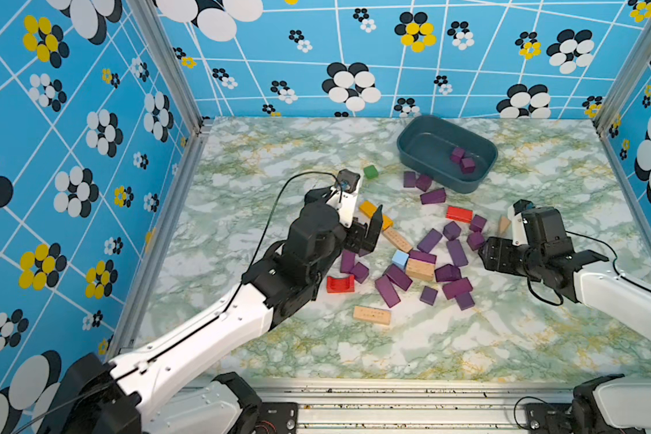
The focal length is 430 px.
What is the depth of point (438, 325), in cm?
87.1
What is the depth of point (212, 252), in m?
0.975
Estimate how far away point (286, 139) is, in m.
1.195
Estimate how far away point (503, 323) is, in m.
0.873
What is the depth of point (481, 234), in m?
0.990
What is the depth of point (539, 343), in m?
0.844
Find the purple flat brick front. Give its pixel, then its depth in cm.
(451, 289), 91.7 cm
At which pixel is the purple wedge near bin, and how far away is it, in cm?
(438, 195), 107.1 cm
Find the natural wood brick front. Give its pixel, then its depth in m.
(365, 313), 0.871 m
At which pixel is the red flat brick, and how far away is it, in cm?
(463, 215), 101.4 cm
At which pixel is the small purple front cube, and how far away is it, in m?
(428, 296), 0.899 m
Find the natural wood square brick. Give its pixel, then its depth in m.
(415, 269), 0.918 m
